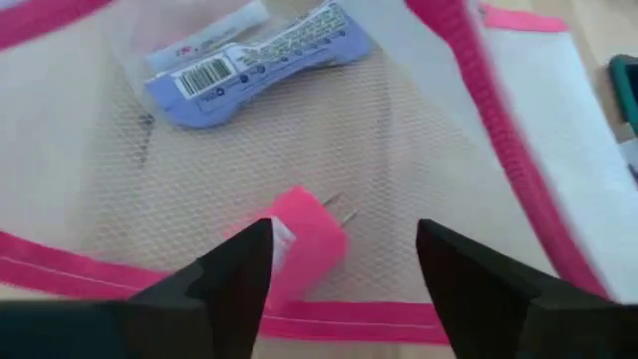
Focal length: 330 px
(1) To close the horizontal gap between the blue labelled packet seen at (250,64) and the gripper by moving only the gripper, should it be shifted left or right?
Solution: left
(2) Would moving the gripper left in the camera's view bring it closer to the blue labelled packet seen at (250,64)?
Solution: yes
